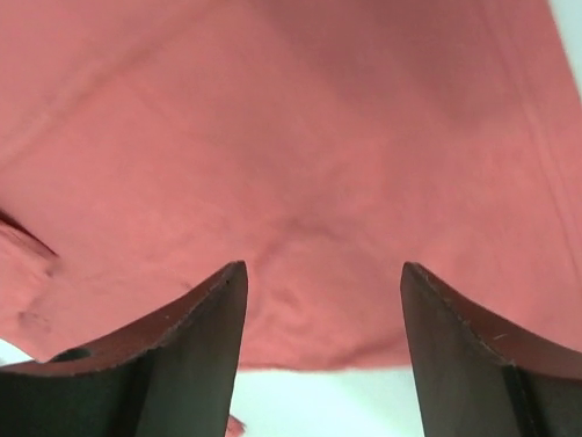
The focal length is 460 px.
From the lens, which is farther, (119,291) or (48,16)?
(119,291)

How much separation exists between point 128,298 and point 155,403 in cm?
33.6

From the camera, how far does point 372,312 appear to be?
289 millimetres

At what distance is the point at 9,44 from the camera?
0.907ft

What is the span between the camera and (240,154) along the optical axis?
264mm

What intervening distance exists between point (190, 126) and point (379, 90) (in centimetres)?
11.5

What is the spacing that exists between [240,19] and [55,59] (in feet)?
0.412

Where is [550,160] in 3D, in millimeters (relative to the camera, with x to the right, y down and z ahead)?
(121, -27, 199)

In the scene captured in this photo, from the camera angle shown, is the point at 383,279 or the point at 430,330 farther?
the point at 383,279

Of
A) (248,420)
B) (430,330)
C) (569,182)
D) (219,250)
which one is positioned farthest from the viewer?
(248,420)

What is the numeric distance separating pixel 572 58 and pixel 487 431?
0.548 feet

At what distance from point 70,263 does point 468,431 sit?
38.1cm

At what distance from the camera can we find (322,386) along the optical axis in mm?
359

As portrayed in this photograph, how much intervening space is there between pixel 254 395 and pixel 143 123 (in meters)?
0.262

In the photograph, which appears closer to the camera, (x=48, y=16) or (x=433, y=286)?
(x=433, y=286)

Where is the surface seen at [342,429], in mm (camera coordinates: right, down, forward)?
(45, 188, 385)

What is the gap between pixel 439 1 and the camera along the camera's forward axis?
18.3cm

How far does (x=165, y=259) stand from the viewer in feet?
1.118

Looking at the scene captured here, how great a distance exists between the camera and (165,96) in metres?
0.261

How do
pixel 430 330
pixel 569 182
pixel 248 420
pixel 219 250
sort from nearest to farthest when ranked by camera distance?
pixel 430 330 → pixel 569 182 → pixel 219 250 → pixel 248 420

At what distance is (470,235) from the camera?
0.773 ft

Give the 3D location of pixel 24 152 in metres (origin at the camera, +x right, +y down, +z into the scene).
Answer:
(-0.193, -0.048, 0.330)

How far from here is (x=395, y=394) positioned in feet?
1.092
